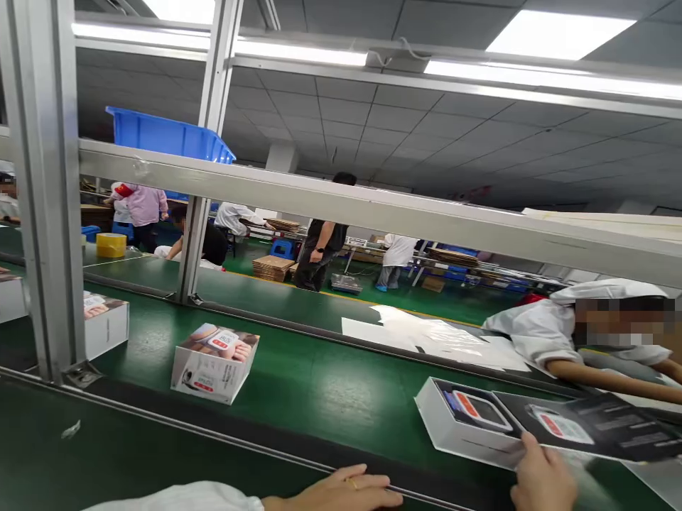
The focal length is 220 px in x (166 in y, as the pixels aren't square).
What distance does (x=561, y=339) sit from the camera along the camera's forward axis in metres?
0.949

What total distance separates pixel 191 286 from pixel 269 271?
2422 mm

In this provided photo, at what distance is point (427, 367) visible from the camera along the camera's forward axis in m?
0.679

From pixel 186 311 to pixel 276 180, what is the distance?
0.682m

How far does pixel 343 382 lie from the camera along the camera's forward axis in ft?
1.679

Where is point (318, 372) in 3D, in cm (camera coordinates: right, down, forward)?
(-5.5, 36.6, 51.9)

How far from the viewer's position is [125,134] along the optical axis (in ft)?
0.837

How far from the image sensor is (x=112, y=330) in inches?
15.66

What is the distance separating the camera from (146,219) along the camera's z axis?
2.492 m

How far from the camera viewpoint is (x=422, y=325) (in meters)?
0.941

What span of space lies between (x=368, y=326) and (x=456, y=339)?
13.93 inches

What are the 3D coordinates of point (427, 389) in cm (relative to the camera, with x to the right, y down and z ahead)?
(17.7, 37.5, 50.6)

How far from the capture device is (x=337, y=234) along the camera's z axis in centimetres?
177.2

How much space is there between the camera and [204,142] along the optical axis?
28.7 cm

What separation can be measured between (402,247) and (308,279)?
2169 mm

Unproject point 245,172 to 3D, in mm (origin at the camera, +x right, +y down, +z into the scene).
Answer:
(-112, -130, 247)
